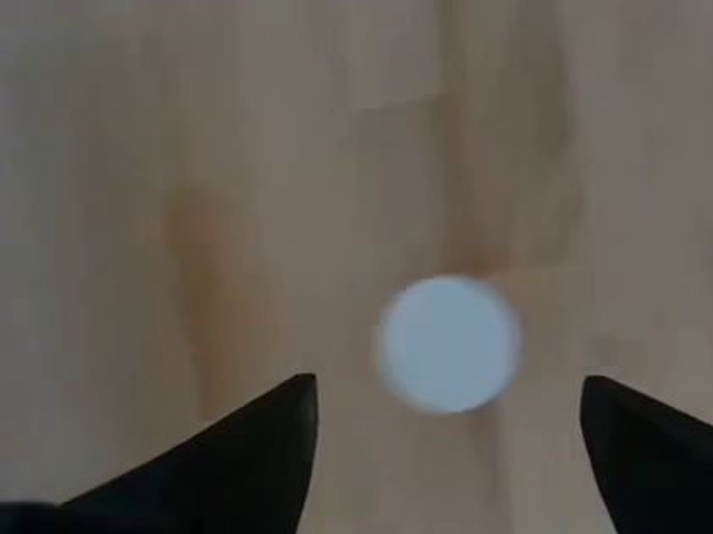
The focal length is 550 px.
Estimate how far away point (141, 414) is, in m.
0.260
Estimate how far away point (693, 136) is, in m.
0.231
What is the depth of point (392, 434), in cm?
25.0
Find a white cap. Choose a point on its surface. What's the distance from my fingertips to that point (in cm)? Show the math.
Where the fingertips would meet: pixel (460, 407), depth: about 11.0 cm
White cap: pixel (447, 344), depth: about 17.8 cm
Forward = object depth - fingertip depth = 17.8 - 11.0 = 6.8 cm
Right of the fingertips: about 0.2 cm
Down from the fingertips: about -0.8 cm
Total distance = sqrt(forward^2 + right^2 + down^2) = sqrt(6.8^2 + 0.2^2 + (-0.8)^2) = 6.8 cm
